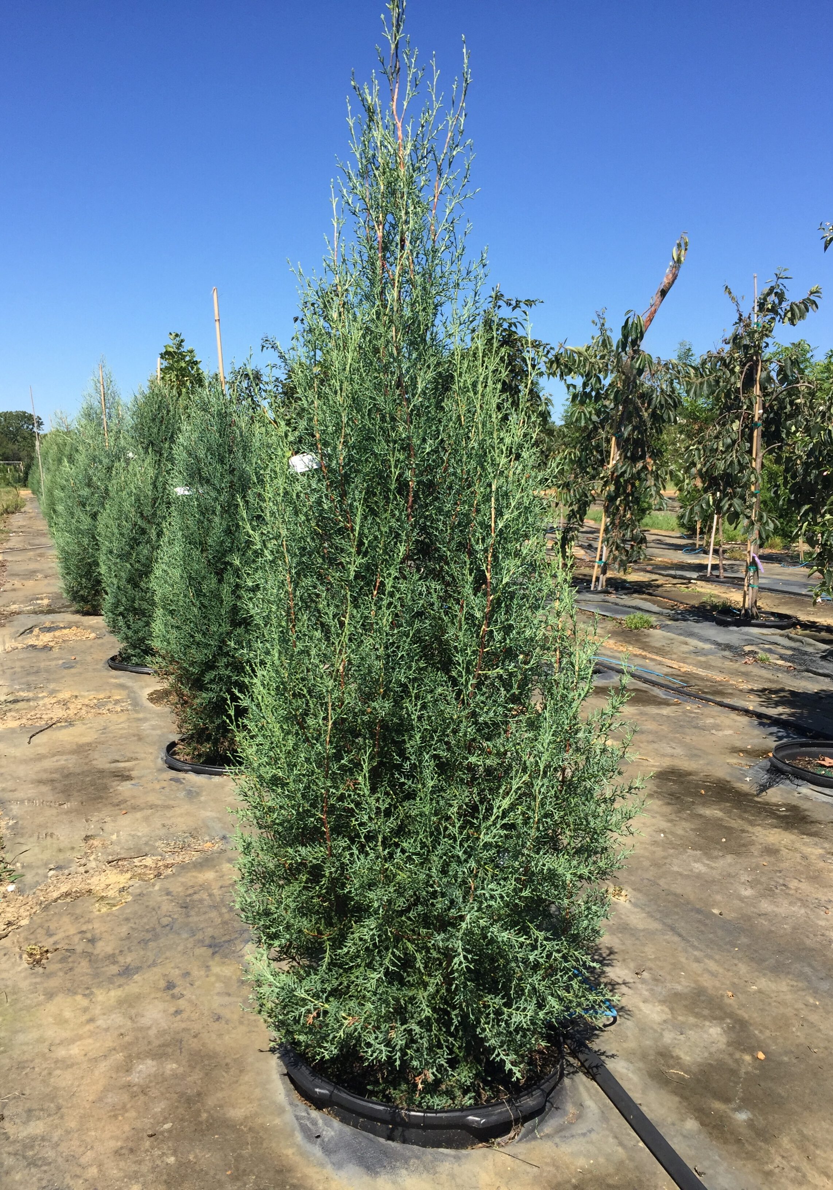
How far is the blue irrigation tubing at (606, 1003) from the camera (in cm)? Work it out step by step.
Opposite edges: (572, 971), (617, 1020)
Real span ≈ 34.3 cm
Span in pixels = √((617 − 572)² + (1020 − 971)²) = 67 px
Focal length ≈ 750 px
Depth = focal length × real span ÷ span in pixels = 750 × 34.3 ÷ 67 = 384.0 cm
